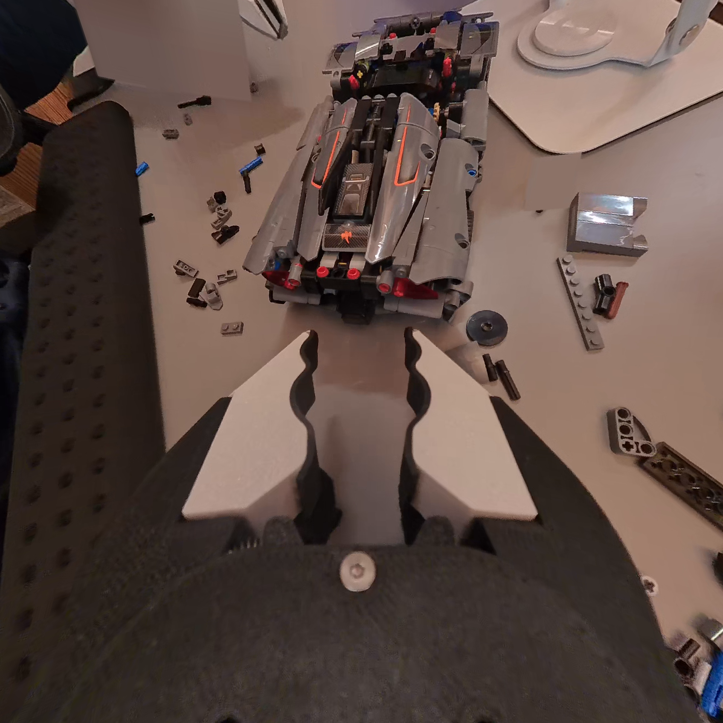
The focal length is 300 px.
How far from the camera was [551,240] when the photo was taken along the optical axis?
0.202 metres

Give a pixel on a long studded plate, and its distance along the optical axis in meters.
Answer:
(581,303), 0.179 meters

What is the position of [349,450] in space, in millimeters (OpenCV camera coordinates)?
(-7, 53, 180)

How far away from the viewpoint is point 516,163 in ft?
0.750

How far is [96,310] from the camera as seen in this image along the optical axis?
0.748ft

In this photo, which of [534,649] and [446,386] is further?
[446,386]

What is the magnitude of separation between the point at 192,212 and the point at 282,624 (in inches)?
12.87

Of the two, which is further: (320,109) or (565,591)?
(320,109)

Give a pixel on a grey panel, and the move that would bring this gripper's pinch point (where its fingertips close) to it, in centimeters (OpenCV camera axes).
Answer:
(606,224), offset (15.2, -7.0, 3.6)

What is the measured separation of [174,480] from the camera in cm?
6.7

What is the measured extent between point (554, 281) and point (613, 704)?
201 mm

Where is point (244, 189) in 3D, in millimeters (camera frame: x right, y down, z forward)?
(-106, -157, 277)

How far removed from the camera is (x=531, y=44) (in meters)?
0.259

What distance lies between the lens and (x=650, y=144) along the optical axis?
21.3 cm

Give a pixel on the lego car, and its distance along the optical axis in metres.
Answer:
(375,188), 0.152 metres

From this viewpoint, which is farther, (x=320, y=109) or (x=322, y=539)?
(x=320, y=109)

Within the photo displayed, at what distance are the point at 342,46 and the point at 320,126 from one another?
89mm

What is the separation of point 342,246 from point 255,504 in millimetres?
125

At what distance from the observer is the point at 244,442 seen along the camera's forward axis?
3.02 inches

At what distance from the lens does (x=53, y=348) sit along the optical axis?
223 mm

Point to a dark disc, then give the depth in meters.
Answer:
[486,328], 0.189 meters
